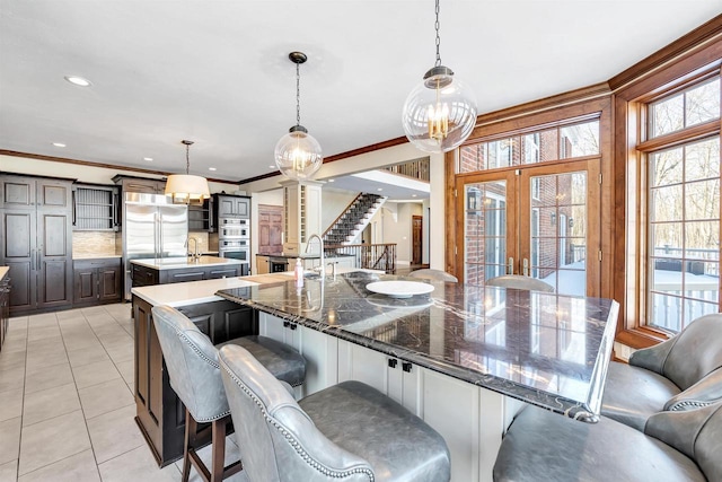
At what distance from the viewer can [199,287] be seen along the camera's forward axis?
2.36 metres

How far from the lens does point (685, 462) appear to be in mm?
929

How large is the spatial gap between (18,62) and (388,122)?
3420 mm

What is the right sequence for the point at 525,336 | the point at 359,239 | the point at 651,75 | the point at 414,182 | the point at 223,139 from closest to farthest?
the point at 525,336, the point at 651,75, the point at 223,139, the point at 414,182, the point at 359,239

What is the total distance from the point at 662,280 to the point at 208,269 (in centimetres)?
502

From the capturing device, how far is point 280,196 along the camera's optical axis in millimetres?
9141

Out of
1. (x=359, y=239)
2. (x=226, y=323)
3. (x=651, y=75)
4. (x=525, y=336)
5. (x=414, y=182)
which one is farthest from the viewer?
(x=359, y=239)

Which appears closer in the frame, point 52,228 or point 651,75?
point 651,75

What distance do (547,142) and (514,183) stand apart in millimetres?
518

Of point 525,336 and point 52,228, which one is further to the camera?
point 52,228

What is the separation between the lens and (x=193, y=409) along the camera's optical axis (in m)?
1.40

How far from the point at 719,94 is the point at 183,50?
3.89 metres

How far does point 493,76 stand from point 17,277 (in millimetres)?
7193

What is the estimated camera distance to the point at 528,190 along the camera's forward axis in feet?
12.0

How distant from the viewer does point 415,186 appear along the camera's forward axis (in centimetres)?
915

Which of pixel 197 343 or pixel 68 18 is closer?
pixel 197 343

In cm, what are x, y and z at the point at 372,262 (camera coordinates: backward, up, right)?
(-1023, -67, 37)

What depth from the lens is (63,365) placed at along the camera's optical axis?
3258mm

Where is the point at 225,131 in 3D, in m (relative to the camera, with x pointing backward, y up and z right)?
(-4.41, 1.47, -1.83)

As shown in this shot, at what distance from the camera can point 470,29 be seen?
2.25m

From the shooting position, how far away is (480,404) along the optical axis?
3.85 feet

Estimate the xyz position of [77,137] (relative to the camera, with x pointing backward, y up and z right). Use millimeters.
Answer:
(-4602, 1455, -3978)

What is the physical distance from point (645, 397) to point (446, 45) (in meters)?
2.41
